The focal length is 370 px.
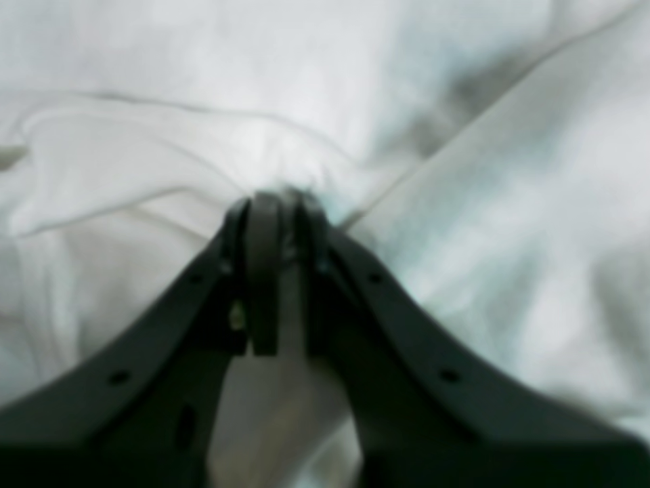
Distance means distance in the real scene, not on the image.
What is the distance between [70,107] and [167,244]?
6.1cm

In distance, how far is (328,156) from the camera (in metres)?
0.120

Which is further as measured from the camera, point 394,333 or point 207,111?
point 207,111

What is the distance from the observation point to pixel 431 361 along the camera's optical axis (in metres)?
0.063

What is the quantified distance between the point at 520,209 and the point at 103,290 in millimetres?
135

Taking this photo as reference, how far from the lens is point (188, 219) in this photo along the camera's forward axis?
0.392 feet

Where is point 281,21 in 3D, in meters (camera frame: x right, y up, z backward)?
(-0.014, 0.071, -0.117)

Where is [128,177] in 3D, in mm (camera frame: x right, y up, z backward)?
(-66, 22, -117)

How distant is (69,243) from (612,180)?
0.171 metres

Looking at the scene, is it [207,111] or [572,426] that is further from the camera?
[207,111]

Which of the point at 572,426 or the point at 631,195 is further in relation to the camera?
the point at 631,195

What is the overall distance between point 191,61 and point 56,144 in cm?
5.5

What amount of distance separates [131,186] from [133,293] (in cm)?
3.6

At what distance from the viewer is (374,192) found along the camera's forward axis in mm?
121

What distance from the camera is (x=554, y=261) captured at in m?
0.115

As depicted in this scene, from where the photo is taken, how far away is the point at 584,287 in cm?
11.6

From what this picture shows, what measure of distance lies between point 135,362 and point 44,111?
114mm

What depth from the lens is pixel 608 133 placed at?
112 mm

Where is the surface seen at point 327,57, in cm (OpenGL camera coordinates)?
(0.0, 6.0, -12.0)

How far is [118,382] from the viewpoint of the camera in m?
0.055

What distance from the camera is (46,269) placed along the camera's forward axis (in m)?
0.117
